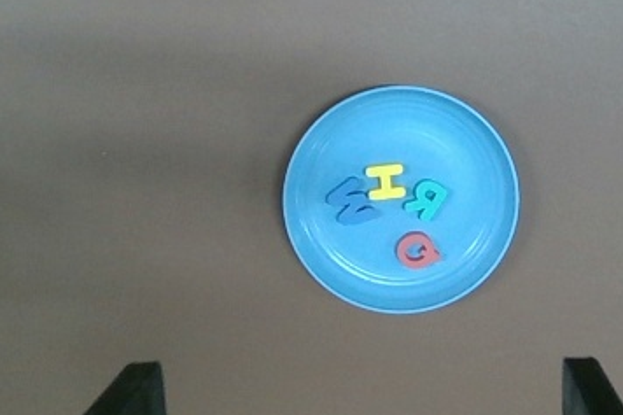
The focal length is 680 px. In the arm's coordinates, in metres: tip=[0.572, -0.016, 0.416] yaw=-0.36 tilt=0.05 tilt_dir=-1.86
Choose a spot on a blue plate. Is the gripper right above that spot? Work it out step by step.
Blue plate: pixel (399, 196)
Spot straight below the gripper: (390, 114)
Gap right in the picture ≈ 0.007 m
Gap up in the picture ≈ -0.070 m
Picture right, in the arm's axes = (cos(yaw), sin(yaw)) = (cos(-0.36), sin(-0.36)) = (0.936, -0.352)
Picture up, in the arm's axes = (-sin(yaw), cos(yaw)) = (0.352, 0.936)
Move = gap right · picture right + gap up · picture up = 0.007 · (0.936, -0.352) + (-0.070) · (0.352, 0.936) = (-0.018, -0.068) m
Goal = tip + move = (0.572, -0.016) + (-0.018, -0.068) = (0.554, -0.084) m
Distance to move = √((-0.018)² + (-0.068)²) = 0.070 m
Lined up (within 0.02 m)? 0.070 ≥ 0.02, so no
